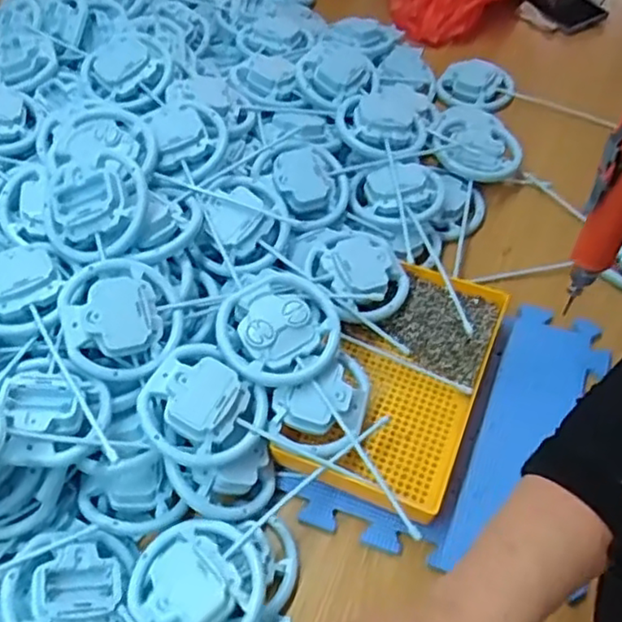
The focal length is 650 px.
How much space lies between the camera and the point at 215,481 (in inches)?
20.46

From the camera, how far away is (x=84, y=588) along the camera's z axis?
0.48 m

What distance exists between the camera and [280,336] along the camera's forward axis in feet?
1.84

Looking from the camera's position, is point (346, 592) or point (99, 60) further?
point (99, 60)

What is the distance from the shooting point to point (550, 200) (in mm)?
835

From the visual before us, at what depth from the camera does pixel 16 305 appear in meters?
0.56

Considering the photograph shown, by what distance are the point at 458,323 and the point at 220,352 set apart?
0.24 meters

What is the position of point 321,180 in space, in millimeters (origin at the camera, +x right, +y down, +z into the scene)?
(10, -138, 700)

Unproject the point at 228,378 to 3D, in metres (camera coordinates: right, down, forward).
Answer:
(-0.069, 0.056, 0.528)

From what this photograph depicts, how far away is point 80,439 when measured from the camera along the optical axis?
0.49 meters

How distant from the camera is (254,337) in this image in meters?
0.55

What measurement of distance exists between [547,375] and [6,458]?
0.49 meters

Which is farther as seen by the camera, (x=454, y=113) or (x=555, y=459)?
(x=454, y=113)

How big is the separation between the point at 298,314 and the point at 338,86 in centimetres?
37.4

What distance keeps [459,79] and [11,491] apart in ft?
2.70

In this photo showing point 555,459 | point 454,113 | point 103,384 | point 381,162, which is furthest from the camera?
point 454,113

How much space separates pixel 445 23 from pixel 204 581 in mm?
943

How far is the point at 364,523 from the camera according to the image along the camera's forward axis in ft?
1.83

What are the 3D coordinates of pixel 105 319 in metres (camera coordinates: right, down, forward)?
(-0.171, 0.007, 0.529)

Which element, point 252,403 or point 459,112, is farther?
point 459,112

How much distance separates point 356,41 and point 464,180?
273mm

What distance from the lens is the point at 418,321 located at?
656 mm

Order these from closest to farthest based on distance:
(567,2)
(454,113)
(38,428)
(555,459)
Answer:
(555,459), (38,428), (454,113), (567,2)
